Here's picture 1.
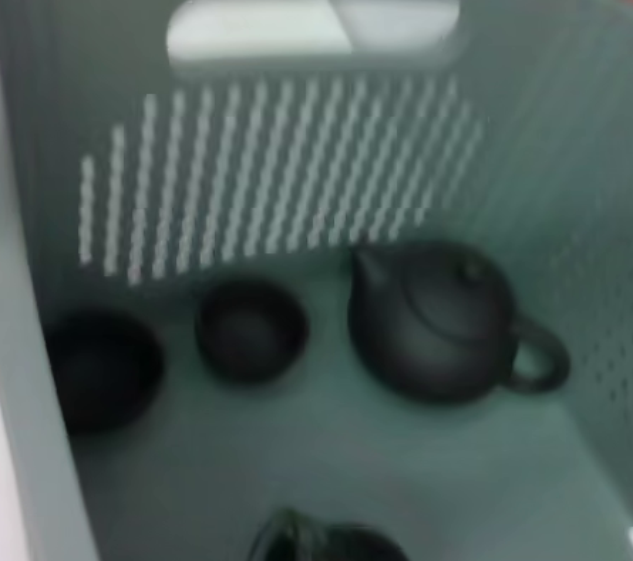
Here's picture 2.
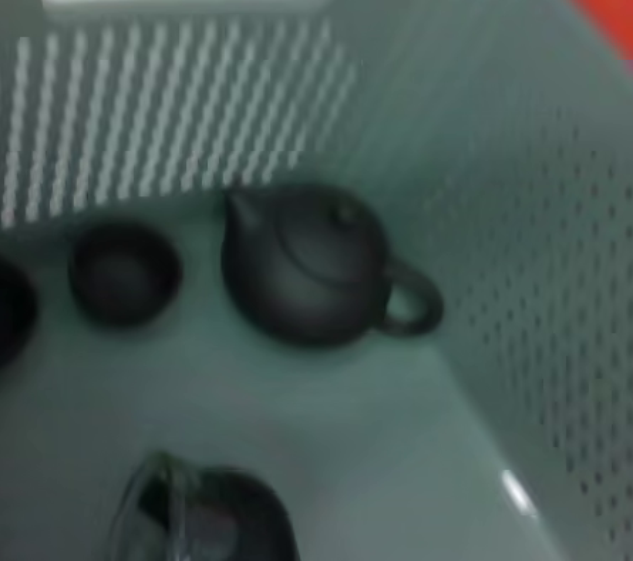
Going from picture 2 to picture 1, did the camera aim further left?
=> yes
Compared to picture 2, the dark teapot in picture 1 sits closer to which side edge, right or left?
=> right
